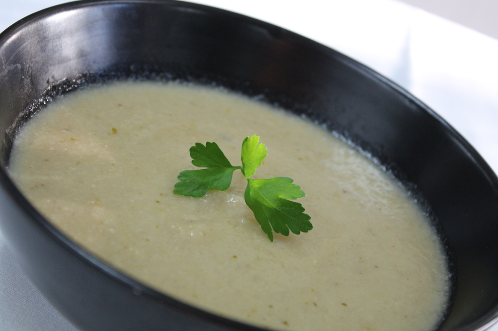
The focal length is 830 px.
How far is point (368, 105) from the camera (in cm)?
31.8
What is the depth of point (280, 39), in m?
0.323
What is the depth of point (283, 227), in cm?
24.6
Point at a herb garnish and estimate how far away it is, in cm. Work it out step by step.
Position in the image: (255, 190)
Opposite edges: (190, 156), (312, 225)
Span in pixels = √((312 − 190)² + (225 − 156)²) = 140 px
Physical span ≈ 4.2 cm
Depth = focal length × physical span ÷ span in pixels = 830 × 4.2 ÷ 140 = 24.9 cm
